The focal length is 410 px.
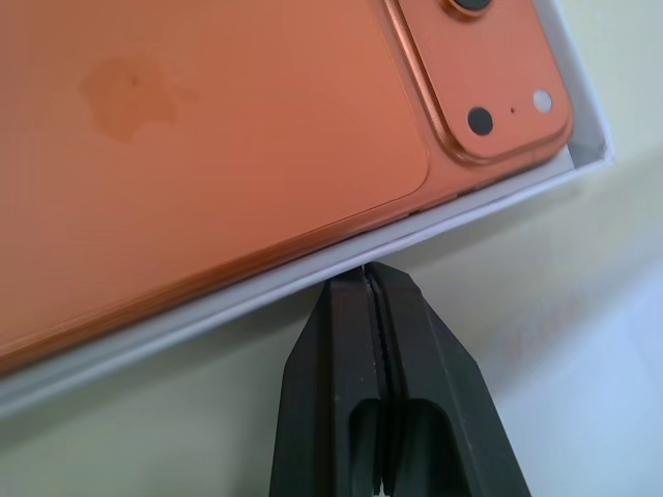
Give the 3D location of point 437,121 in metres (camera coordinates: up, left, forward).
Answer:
(0.027, -0.024, 0.087)

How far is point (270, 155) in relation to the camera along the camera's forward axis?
0.076 meters

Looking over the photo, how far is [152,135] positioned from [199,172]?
1.0 cm

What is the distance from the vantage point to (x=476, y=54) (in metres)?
0.089

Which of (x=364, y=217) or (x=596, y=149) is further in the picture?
(x=596, y=149)

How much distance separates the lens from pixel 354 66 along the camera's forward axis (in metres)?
0.082

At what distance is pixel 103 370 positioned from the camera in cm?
7.3

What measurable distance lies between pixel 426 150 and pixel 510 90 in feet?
0.085

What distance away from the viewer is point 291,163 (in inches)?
3.01

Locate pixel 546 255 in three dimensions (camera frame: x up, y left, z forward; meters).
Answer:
(-0.002, -0.066, 0.122)

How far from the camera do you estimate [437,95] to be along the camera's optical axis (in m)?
0.086

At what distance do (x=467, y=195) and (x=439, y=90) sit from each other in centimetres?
2.4

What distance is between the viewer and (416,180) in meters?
0.083

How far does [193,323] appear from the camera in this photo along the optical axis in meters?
0.075

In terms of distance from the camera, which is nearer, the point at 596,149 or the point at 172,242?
the point at 172,242

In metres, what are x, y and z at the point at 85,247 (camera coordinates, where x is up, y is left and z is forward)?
(0.000, 0.040, 0.067)

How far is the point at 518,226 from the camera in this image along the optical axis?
0.394ft

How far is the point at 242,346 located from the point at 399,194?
0.160 feet

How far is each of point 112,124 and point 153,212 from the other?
1.7 cm

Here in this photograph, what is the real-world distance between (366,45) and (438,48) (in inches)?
0.64
